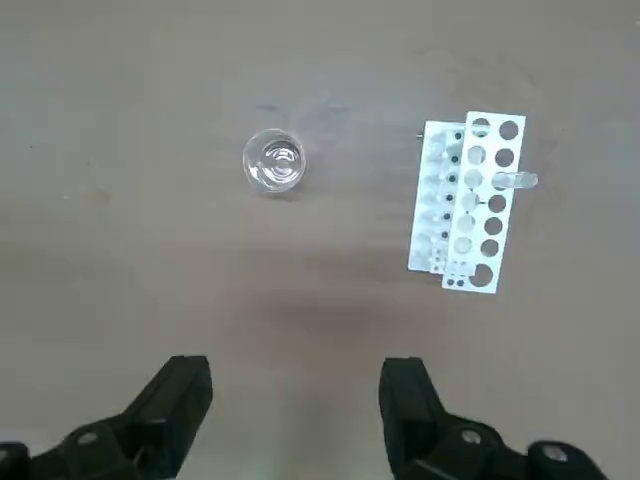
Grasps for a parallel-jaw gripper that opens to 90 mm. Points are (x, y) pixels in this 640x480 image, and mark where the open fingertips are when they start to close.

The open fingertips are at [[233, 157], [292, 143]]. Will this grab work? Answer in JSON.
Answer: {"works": false, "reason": "finger_hits_object"}

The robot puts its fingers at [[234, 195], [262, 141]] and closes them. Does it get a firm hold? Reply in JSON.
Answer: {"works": false, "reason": "finger_hits_object"}

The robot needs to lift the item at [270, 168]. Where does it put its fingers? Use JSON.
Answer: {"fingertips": [[254, 180], [302, 141]]}

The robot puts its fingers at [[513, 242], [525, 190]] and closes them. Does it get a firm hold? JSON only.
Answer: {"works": false, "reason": "finger_hits_object"}

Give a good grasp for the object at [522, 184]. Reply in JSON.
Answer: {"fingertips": [[511, 158], [520, 201]]}

